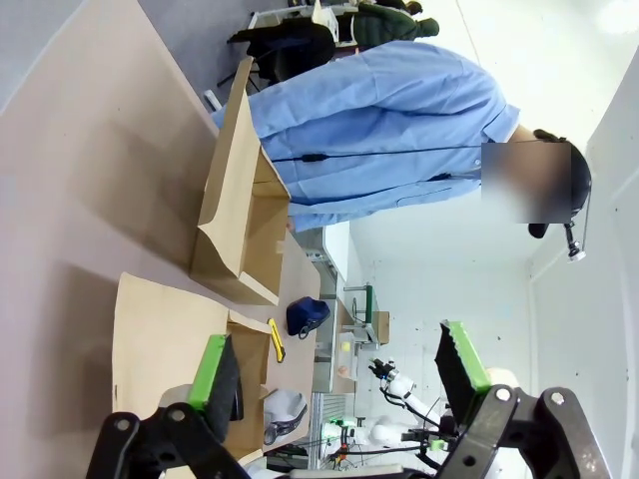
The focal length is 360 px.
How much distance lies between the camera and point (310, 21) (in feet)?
6.726

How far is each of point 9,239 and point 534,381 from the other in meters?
3.722

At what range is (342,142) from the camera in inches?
32.02

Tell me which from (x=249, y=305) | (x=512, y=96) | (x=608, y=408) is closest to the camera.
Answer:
(x=249, y=305)

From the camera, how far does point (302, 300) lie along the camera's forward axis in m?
1.059

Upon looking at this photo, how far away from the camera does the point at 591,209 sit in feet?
7.777

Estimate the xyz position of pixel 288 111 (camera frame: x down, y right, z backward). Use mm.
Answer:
(-288, -68, -744)

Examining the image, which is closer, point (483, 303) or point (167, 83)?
point (167, 83)

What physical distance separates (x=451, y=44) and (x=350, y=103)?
2338mm

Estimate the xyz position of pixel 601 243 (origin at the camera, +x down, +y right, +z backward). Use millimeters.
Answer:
(-6, 2169, -2189)

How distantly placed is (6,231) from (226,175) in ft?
0.762

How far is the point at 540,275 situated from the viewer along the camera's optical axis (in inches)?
125.14

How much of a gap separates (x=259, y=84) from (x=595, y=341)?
329.9 cm

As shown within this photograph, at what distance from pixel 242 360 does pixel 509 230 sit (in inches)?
127.91

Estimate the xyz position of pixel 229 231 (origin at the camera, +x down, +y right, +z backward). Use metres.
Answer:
(-0.017, -0.111, -0.434)

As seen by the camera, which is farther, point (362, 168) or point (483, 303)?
point (483, 303)

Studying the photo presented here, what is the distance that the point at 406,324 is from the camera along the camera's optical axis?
3505mm

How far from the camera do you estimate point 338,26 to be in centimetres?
263.9

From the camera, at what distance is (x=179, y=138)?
1.672 ft

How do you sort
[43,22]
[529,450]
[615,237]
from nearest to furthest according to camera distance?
[529,450] < [43,22] < [615,237]

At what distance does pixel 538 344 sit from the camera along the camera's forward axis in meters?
2.959

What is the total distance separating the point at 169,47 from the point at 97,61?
1.580 m

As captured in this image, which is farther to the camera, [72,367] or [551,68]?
[551,68]
